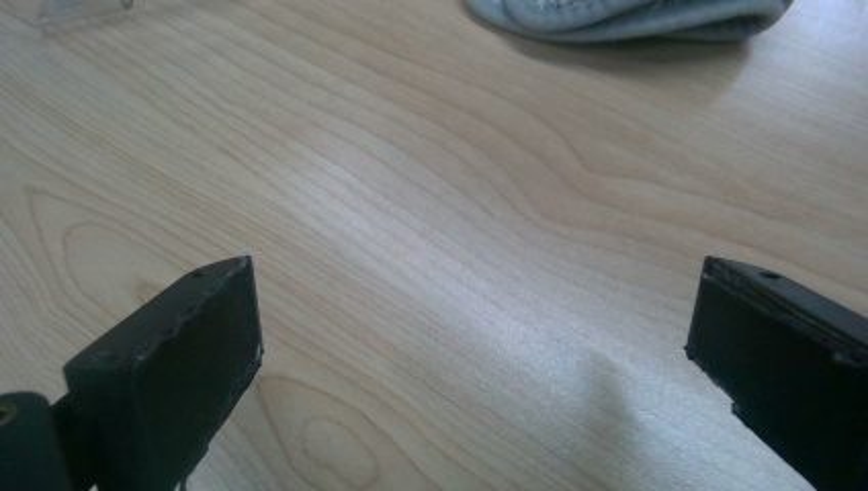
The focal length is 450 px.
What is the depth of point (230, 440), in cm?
12.5
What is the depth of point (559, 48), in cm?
18.3
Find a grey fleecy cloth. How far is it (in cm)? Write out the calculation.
Position in the image: (561, 21)
Edges: (488, 21), (776, 21)
Span in the image = 776 - 488 = 288 px
Physical span ≈ 10.7 cm
Depth = focal length * physical span / span in the image = 450 * 10.7 / 288 = 16.7 cm
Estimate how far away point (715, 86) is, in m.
0.17
